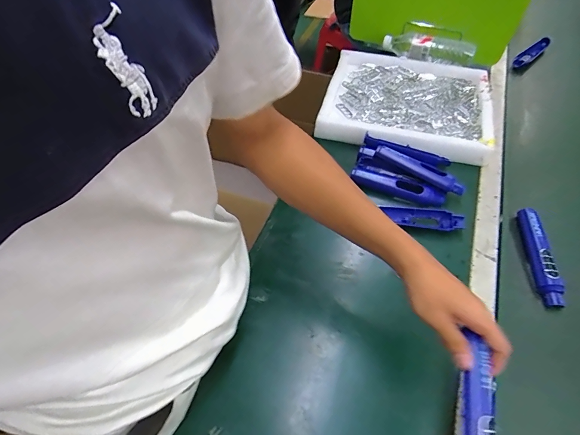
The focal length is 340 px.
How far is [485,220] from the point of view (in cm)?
60.1

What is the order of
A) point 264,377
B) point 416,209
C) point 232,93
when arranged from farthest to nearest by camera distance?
1. point 416,209
2. point 264,377
3. point 232,93

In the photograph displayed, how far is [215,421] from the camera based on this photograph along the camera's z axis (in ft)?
1.386

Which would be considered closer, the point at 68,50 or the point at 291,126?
the point at 68,50

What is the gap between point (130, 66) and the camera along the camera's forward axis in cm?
16.8

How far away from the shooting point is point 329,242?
1.883ft

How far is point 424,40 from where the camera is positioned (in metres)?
0.830

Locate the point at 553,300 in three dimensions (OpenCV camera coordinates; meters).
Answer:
(0.408, 0.128, 0.507)

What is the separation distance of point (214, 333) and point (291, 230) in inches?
10.68

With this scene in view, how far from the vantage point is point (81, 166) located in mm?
173

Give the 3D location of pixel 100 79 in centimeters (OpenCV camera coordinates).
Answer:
(-8.8, -6.4, 16.1)

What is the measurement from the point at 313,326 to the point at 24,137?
0.420 m

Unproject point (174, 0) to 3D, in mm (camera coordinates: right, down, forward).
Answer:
(-62, -117, 185)

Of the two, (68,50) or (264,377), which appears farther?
(264,377)

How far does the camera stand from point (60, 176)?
0.168m

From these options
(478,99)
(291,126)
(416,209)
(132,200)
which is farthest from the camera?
(478,99)

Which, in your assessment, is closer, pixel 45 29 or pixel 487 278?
pixel 45 29

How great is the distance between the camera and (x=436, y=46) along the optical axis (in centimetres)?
84.1

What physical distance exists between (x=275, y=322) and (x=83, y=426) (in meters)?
0.250

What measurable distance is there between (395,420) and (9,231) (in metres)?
0.446

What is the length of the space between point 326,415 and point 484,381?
197mm

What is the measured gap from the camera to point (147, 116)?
18.5 cm

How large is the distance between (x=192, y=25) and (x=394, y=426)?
472 millimetres
